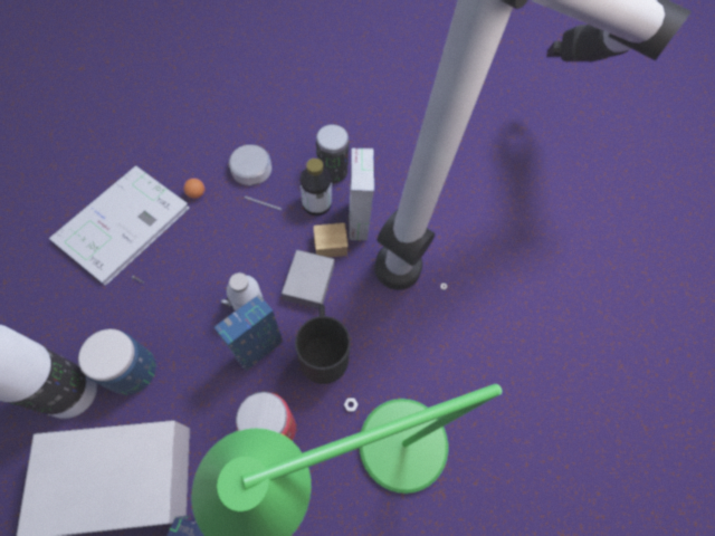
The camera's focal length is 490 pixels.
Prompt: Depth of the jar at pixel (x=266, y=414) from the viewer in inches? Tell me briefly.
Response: It's 28.0in away.

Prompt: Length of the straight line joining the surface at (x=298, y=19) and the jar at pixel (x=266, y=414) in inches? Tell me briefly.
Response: Close to 40.0in.

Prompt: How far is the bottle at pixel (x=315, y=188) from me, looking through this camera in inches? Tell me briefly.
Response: The camera is 36.8in from the bottle at pixel (x=315, y=188).

